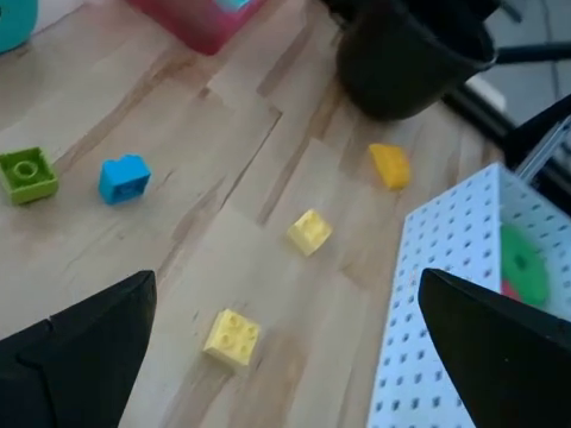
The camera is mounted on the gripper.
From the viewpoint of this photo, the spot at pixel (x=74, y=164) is 11.8 inches away.
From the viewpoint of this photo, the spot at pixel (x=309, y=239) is 14.3 inches away.
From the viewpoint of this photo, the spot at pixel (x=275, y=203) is 15.2 inches away.
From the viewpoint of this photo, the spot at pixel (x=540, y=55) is 23.0 inches away.
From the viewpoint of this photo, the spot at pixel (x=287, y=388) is 12.1 inches away.
